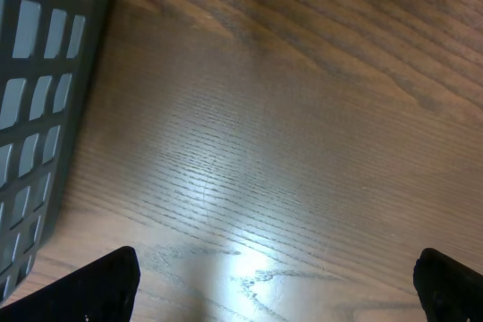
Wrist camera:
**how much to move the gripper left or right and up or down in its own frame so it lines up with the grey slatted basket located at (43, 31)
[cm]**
11 centimetres left / 7 centimetres up.

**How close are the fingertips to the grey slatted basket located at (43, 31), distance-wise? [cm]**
16 centimetres.

